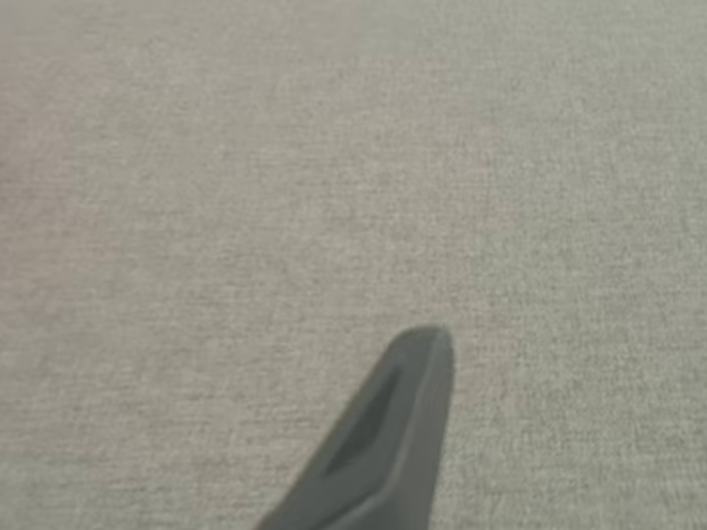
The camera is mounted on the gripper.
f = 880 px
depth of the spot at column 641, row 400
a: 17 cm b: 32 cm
a: 17 cm

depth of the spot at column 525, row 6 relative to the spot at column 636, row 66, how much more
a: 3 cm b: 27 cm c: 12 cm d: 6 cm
d: 6 cm

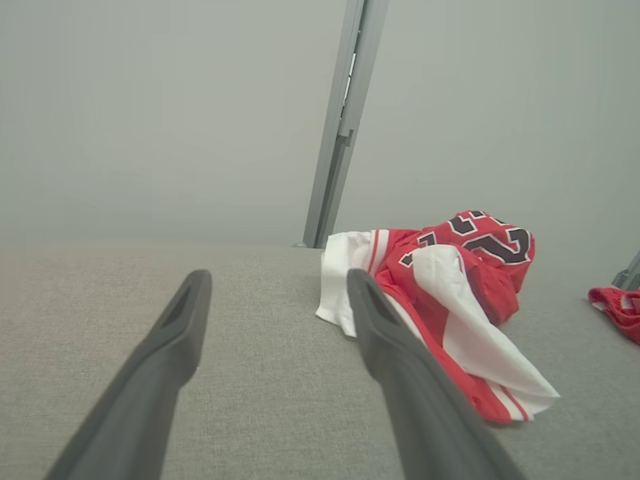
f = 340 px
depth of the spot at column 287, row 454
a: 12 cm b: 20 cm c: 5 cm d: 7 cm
b: 20 cm

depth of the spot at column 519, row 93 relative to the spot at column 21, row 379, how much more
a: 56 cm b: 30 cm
a: 56 cm

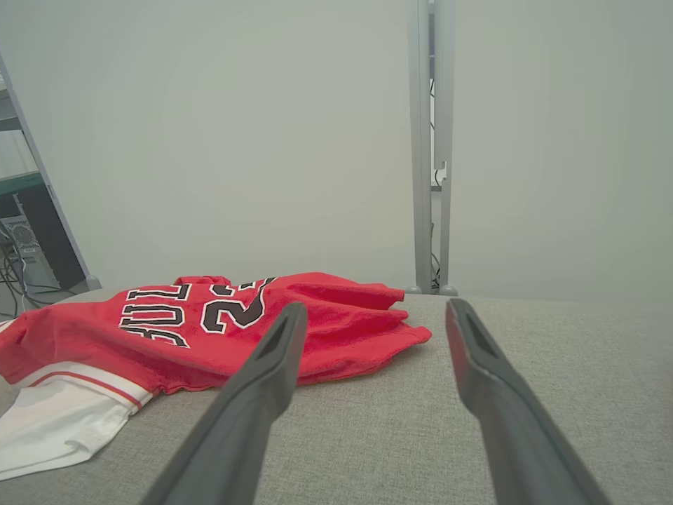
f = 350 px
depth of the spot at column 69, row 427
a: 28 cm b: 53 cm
a: 28 cm

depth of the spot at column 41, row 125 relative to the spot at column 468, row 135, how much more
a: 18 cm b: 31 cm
b: 31 cm

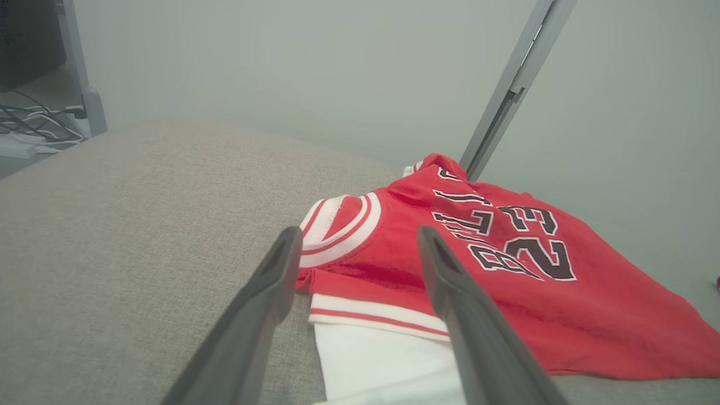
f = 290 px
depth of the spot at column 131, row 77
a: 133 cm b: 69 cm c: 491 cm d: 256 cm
b: 69 cm

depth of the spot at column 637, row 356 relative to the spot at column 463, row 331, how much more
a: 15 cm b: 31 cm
a: 15 cm

